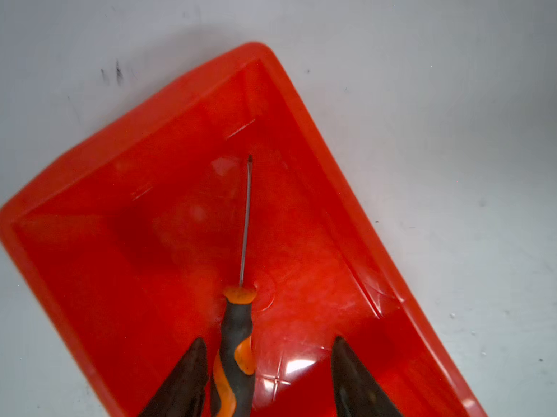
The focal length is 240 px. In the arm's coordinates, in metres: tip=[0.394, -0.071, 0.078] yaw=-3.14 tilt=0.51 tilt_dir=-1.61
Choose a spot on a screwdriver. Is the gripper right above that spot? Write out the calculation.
Screwdriver: pixel (233, 380)
Going straight down, the gripper lands at: (261, 298)
Gap right in the image: about -0.016 m
Gap up in the image: about -0.034 m
Image right, in the arm's axes = (cos(yaw), sin(yaw)) = (cos(-3.14), sin(-3.14)) = (-1.000, -0.002)
Image up, in the arm's axes = (-sin(yaw), cos(yaw)) = (0.002, -1.000)
Move = gap right * image right + gap up * image up = -0.016 * (-1.000, -0.002) + (-0.034) * (0.002, -1.000) = (0.016, 0.034) m
Goal = tip + move = (0.394, -0.071) + (0.016, 0.034) = (0.410, -0.037) m
Length of the move = sqrt(0.016^2 + 0.034^2) = 0.038 m
Lined up (within 0.02 m)? 0.038 >= 0.02, so no
